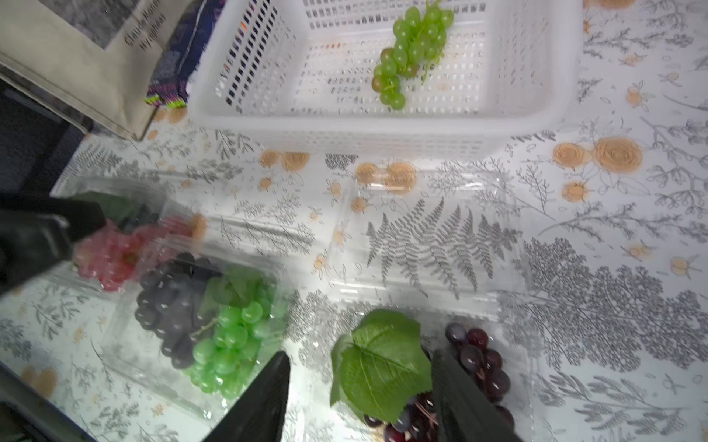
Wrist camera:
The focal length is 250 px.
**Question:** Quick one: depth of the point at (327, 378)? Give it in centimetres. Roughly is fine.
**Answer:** Estimated at 25 cm.

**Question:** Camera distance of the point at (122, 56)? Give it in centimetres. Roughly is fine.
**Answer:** The camera is 40 cm from the point at (122, 56).

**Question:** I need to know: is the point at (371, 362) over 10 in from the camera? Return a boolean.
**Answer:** false

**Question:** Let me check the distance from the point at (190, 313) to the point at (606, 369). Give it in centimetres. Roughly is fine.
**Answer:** The distance is about 36 cm.

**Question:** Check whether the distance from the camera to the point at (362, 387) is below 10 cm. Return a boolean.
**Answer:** false

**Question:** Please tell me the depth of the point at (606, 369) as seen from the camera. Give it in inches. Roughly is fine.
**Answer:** Depth: 8 in.

